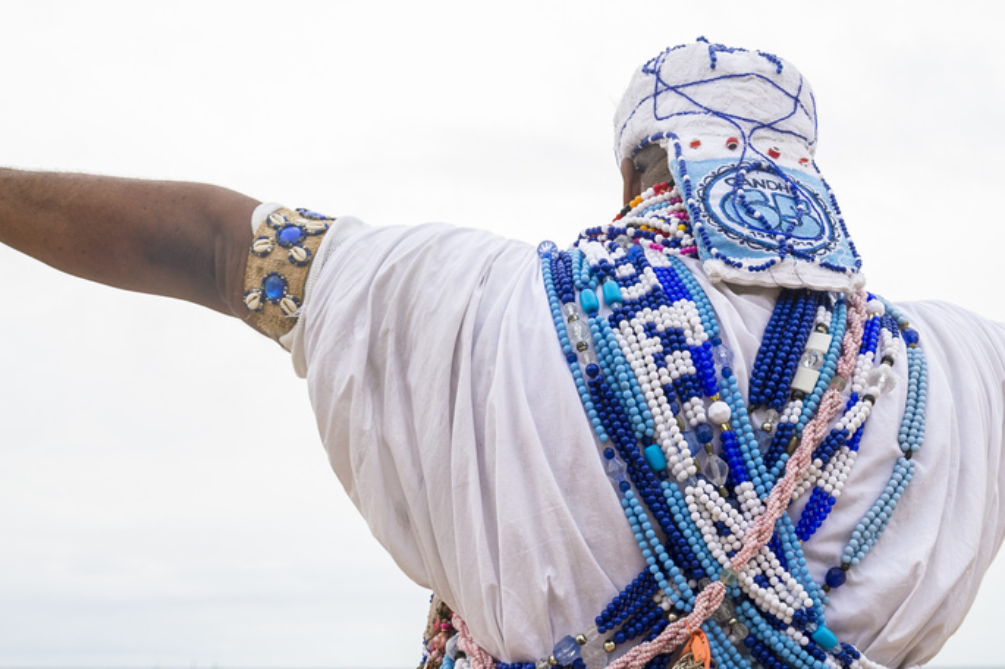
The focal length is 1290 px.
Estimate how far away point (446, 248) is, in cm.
121.2
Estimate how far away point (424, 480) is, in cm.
120.5
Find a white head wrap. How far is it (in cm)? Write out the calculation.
Pixel: (743, 163)
Opposite edges: (665, 52), (826, 289)
Size in the image = sqrt((826 - 665)^2 + (289 - 52)^2) = 287 px
Real size ≈ 30.7 cm
Depth = focal length * real size / size in the image = 1290 * 30.7 / 287 = 138.0 cm
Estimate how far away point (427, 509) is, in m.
1.21
